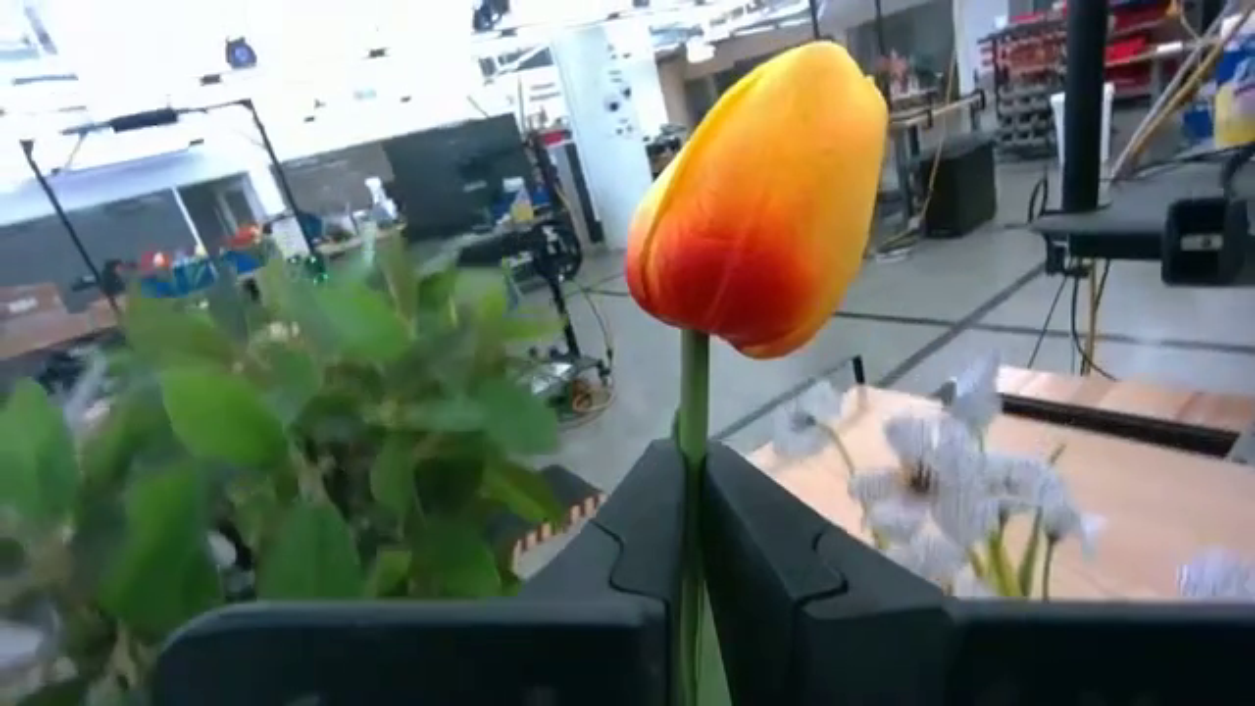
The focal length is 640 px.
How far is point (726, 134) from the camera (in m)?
0.08
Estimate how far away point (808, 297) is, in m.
0.08
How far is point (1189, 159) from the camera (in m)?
1.11
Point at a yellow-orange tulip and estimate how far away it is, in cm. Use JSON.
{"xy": [752, 224], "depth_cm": 8.0}
